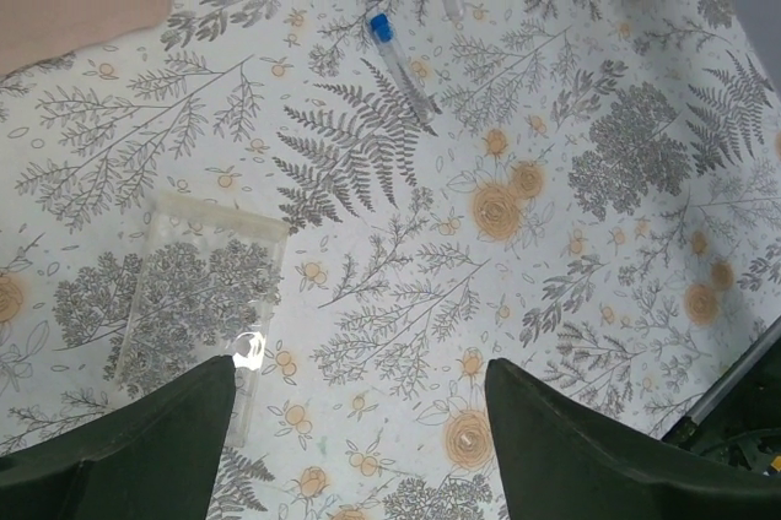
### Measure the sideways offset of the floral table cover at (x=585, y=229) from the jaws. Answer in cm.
18.0 to the right

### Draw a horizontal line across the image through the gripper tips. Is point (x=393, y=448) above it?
no

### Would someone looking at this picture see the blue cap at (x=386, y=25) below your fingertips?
no

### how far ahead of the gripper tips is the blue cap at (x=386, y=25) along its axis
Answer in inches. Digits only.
12.6

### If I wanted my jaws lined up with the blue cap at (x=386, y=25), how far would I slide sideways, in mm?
14 to the right

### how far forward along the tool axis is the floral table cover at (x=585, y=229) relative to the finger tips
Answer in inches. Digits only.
9.5

